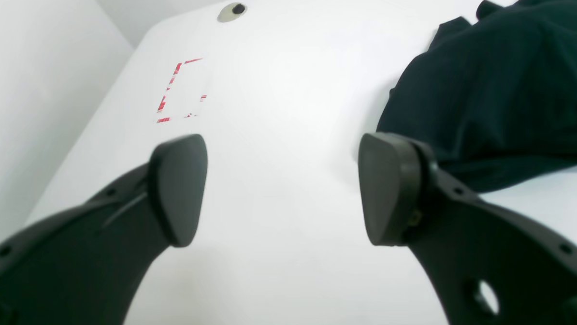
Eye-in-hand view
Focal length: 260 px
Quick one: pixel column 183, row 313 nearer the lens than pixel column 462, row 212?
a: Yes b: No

b

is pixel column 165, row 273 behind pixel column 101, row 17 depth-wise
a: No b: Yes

a

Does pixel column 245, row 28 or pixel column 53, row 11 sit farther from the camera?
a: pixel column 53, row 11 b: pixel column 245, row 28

a

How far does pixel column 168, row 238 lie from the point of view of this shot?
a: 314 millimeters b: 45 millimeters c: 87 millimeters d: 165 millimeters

c

